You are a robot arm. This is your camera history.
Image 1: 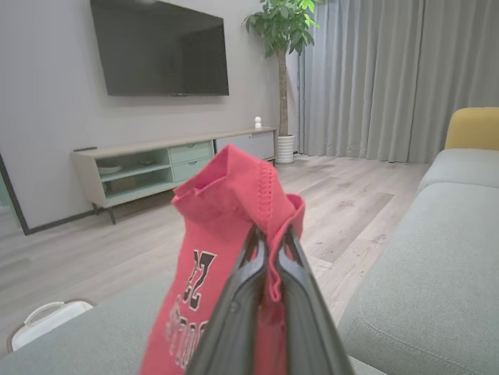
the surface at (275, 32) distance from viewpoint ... 3.00 metres
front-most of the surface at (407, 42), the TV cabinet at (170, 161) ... the TV cabinet at (170, 161)
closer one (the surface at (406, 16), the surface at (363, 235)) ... the surface at (363, 235)
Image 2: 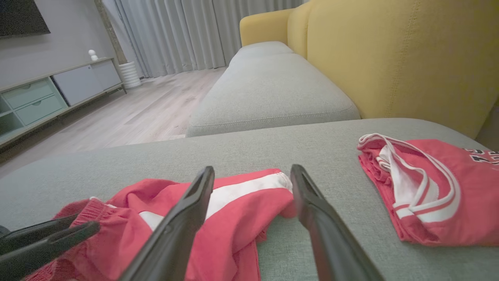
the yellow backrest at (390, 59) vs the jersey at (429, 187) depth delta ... 0.28 metres
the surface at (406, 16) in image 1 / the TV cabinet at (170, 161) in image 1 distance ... 3.00 metres
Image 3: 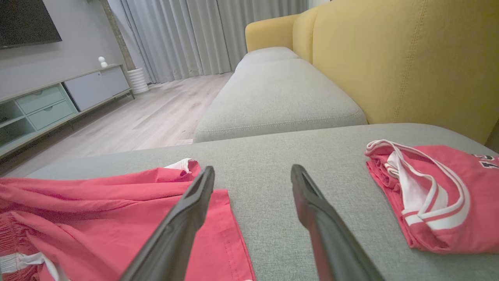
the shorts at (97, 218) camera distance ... 0.25 metres
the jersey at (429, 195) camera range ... 0.18 metres
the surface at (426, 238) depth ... 0.17 metres
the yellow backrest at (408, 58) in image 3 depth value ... 0.43 metres
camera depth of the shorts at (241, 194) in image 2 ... 0.21 metres
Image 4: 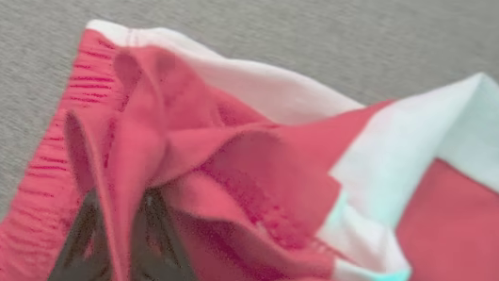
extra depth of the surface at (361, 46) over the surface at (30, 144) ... 0.05 metres
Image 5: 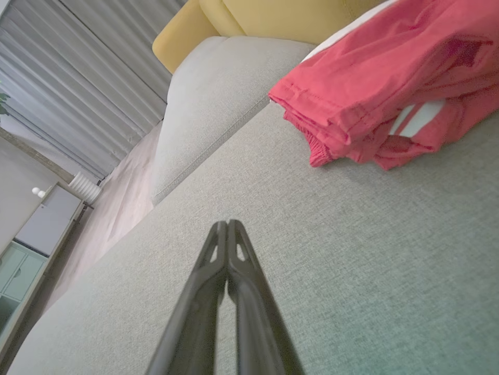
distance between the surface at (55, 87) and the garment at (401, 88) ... 4.12 metres
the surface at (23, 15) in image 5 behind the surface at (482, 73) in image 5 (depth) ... 2.56 metres
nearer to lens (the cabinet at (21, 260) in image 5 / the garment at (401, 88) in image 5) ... the garment
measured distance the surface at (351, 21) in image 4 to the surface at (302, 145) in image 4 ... 0.11 metres
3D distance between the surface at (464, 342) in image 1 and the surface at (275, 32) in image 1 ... 3.30 metres
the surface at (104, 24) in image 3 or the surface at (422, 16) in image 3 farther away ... the surface at (104, 24) in image 3
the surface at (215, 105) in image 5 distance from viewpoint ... 0.67 metres
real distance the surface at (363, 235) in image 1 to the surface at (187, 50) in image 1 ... 2.17 metres
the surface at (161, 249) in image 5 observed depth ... 0.31 metres
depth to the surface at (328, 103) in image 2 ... 0.58 metres
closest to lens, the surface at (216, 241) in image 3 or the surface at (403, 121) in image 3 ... the surface at (216, 241) in image 3
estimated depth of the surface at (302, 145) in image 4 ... 0.13 metres
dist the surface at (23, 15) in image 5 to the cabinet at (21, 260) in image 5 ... 2.79 metres
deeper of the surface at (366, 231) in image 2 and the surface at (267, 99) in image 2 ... the surface at (267, 99) in image 2
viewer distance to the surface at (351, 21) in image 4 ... 0.22 metres
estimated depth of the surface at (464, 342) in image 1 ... 0.38 metres
